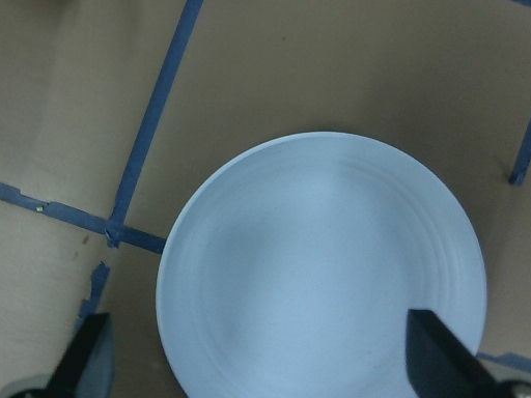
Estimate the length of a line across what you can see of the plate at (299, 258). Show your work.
True size ≈ 21.0 cm
Opposite edges: (160, 265), (482, 265)
Apparent size = 482 - 160 = 322 px
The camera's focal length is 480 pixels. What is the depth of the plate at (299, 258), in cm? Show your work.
Distance = focal length · true size / apparent size = 480 · 21.0 / 322 = 31.3 cm
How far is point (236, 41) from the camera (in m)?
0.315
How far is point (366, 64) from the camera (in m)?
0.321
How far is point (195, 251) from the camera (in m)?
0.305
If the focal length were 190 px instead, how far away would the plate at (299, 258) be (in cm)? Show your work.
Distance = focal length · true size / apparent size = 190 · 21.0 / 322 = 12.4 cm
